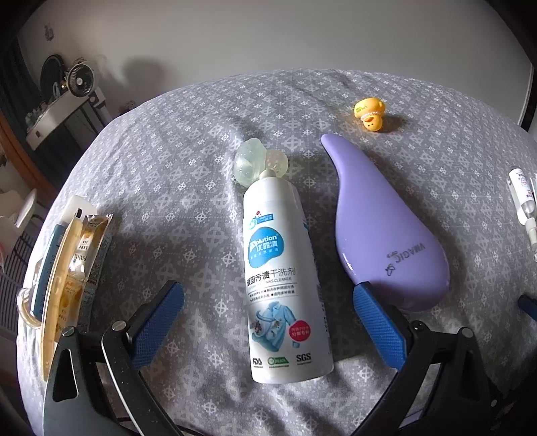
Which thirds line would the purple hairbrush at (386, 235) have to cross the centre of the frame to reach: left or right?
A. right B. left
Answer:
B
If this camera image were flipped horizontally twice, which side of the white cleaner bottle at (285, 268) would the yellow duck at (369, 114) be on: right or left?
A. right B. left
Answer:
A
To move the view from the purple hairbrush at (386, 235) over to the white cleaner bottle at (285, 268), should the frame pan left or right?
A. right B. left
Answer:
B
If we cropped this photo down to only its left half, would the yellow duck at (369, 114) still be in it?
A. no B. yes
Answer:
A
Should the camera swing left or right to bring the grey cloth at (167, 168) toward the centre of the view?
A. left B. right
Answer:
A
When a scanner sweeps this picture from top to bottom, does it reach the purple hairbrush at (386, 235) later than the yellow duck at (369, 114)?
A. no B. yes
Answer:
B
